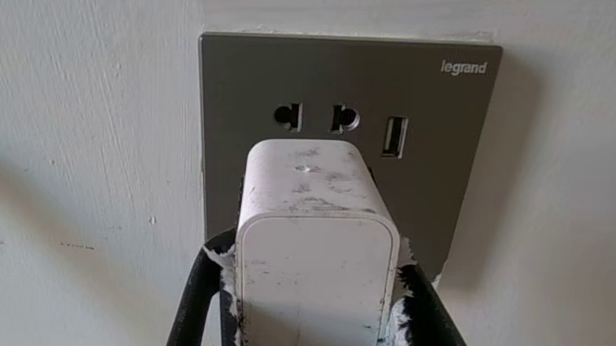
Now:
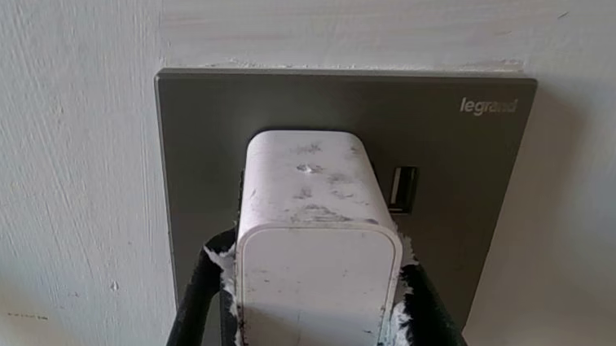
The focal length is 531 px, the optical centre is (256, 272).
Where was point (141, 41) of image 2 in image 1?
[187, 11]
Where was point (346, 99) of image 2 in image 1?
[350, 60]
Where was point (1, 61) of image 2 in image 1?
[74, 24]
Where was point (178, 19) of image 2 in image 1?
out of view
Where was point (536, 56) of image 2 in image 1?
[503, 30]
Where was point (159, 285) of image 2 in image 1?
[190, 220]
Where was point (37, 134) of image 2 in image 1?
[98, 86]
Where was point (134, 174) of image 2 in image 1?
[175, 122]
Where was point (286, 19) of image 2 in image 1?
out of view
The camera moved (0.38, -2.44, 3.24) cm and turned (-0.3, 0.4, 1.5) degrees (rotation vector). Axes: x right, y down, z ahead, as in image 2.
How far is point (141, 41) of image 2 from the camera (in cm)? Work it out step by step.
In image 1: (187, 11)
Lens distortion: small
Corrected for the turn = (187, 11) rotated by (0.3, -0.4, -1.5) degrees = (176, 9)
Parallax in x = 176 - 141 = 35 px
Pixels from centre = 176 - 256 = -80 px
Depth = (focal length × move right - pixels from centre × move ahead) / parallax = (531 × 0.38 - (-80) × 3.24) / 35 = (201.78 - (-259.2)) / 35 = 460.98 / 35 = 13.2 cm
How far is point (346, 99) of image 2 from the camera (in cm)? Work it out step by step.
In image 1: (350, 60)
Lens distortion: small
Corrected for the turn = (350, 60) rotated by (0.3, -0.4, -1.5) degrees = (341, 55)
Parallax in y = 55 - 99 = -44 px
Pixels from centre = 55 - 272 = -217 px
Depth = (focal length × move down - pixels from centre × move ahead) / parallax = (531 × (-2.44) - (-217) × 3.24) / (-44) = (-1295.64 - (-703.08)) / (-44) = -592.56 / (-44) = 13.5 cm
